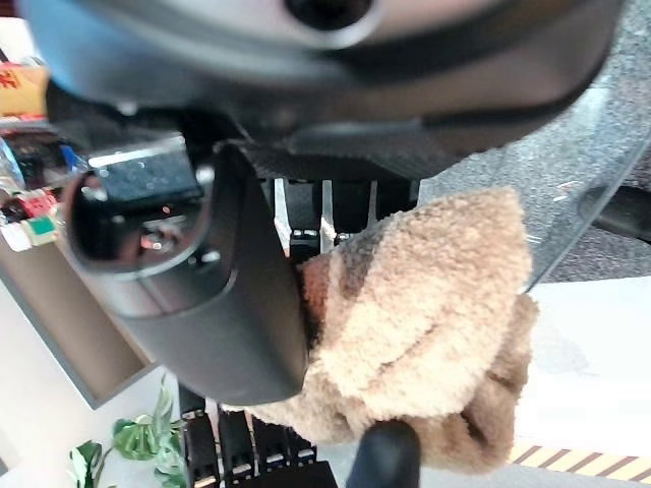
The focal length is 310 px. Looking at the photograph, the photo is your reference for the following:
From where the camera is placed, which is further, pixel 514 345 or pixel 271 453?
pixel 271 453

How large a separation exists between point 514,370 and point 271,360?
71mm

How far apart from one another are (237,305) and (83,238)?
30mm

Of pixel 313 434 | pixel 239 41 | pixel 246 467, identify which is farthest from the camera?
pixel 246 467

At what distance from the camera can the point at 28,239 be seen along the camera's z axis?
0.41 m

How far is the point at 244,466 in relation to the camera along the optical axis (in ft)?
0.55

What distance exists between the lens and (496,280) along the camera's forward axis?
0.08 meters

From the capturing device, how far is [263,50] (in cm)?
4.4

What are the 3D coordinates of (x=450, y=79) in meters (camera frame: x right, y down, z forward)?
(0.019, -0.026, 0.046)

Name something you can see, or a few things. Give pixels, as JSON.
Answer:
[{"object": "fleecy cloth", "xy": [427, 305]}]

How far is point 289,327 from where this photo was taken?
84mm

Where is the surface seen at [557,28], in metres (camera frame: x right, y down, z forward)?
(0.031, -0.029, 0.040)

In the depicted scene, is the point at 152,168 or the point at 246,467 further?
the point at 246,467

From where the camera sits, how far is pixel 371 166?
3.30 inches

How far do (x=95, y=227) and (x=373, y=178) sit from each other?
0.219ft

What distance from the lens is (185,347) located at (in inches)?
2.65

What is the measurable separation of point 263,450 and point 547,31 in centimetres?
20.0

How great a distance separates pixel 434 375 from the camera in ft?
0.28
